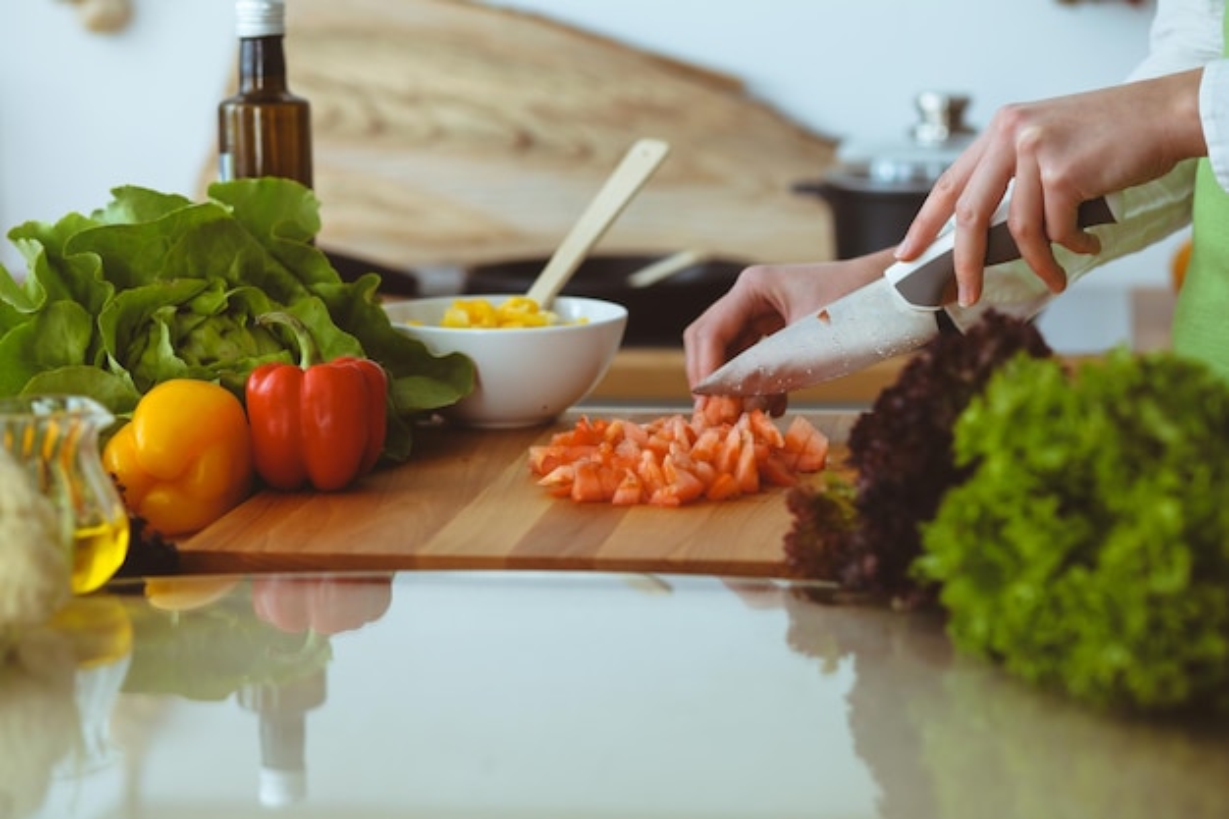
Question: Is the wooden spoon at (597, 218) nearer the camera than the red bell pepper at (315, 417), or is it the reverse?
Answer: the red bell pepper

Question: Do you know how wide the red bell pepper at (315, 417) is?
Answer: approximately 0.08 m

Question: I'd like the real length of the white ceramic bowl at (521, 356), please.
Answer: approximately 0.15 m

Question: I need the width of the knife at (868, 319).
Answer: approximately 0.04 m

